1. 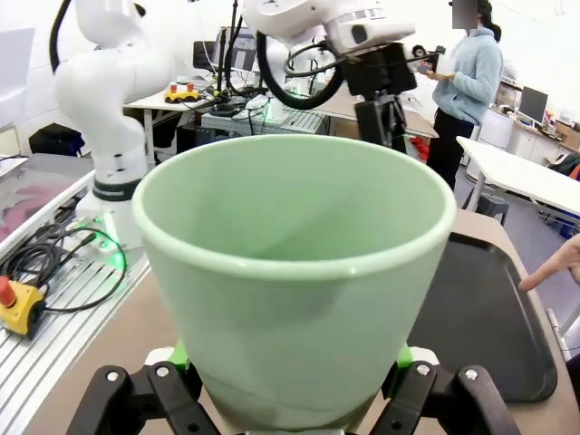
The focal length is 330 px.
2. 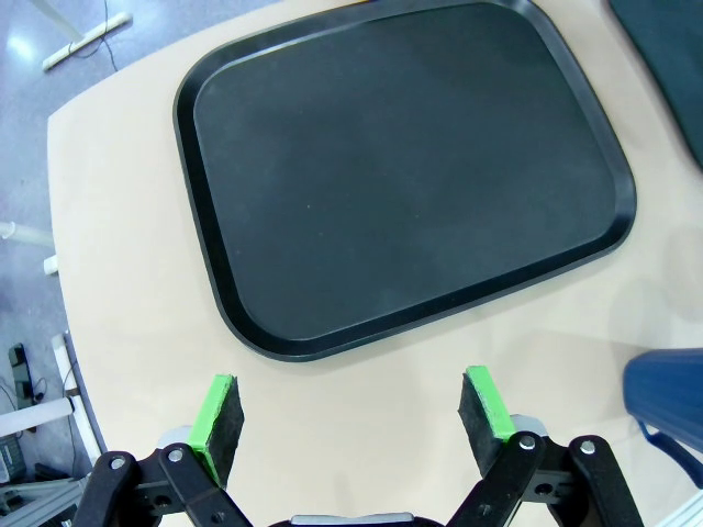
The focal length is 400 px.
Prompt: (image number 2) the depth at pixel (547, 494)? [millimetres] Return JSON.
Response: {"value_mm": 85}

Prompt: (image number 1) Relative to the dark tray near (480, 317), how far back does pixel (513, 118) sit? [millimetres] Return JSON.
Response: {"value_mm": 2597}

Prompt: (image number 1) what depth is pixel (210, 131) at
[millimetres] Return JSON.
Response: {"value_mm": 1695}

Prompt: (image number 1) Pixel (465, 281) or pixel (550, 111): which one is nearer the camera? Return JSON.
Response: {"value": "pixel (465, 281)"}

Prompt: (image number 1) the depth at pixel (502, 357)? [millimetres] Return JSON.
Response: {"value_mm": 327}

